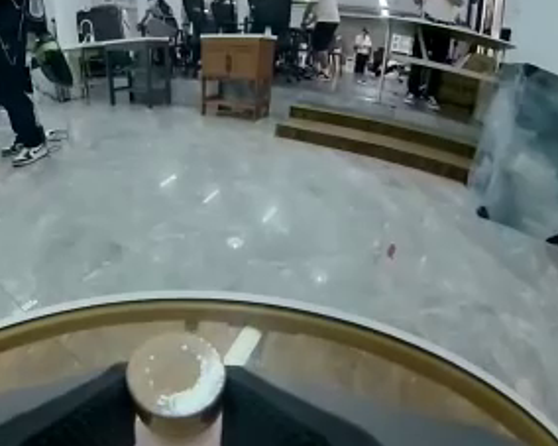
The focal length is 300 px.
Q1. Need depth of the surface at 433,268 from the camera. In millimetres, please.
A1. 1125 millimetres or so.

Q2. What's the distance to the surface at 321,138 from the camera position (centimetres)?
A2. It's roughly 220.9 centimetres from the lens.

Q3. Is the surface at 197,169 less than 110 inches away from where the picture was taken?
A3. Yes

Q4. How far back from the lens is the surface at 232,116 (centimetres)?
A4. It's 274.4 centimetres away.

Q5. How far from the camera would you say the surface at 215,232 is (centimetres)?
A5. Roughly 109.2 centimetres from the viewpoint.

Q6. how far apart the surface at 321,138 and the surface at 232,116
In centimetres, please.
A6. Roughly 99.3 centimetres.

